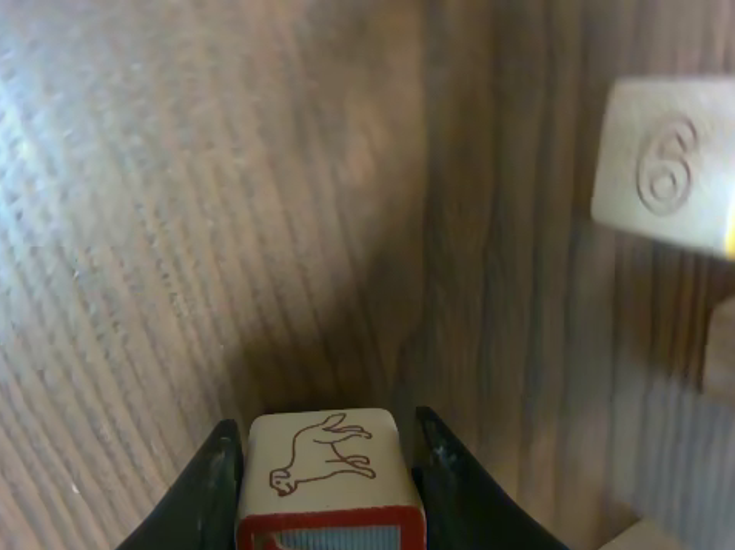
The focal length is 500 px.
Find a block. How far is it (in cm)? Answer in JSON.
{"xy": [330, 501], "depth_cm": 7.4}
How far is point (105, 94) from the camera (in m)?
0.077
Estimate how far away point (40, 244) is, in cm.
8.1
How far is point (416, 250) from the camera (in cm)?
10.2
